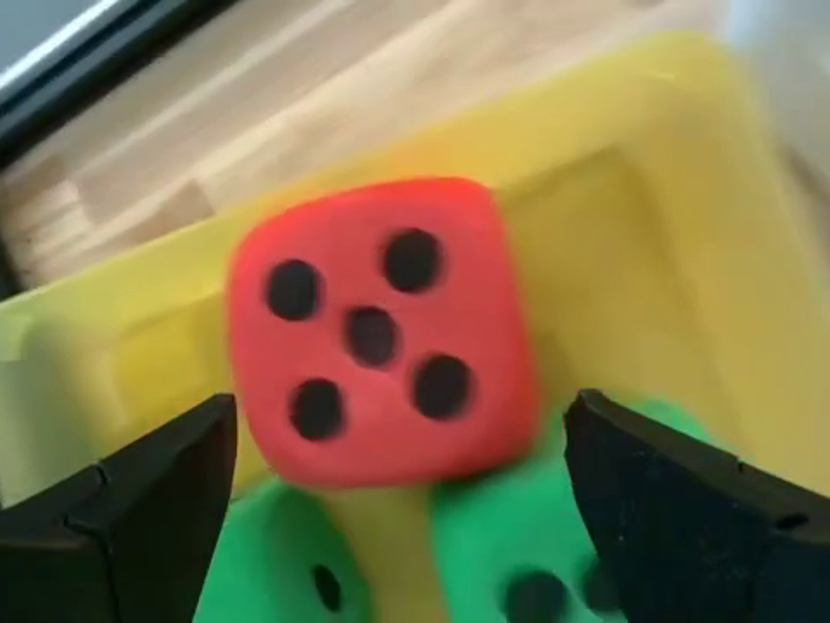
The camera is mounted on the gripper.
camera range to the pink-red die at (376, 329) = 149 millimeters
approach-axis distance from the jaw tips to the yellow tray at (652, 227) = 107 millimeters
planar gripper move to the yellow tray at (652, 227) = right: 102 millimeters / up: 16 millimeters
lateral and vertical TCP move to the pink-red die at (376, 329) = left: 2 millimeters / up: 1 millimeter
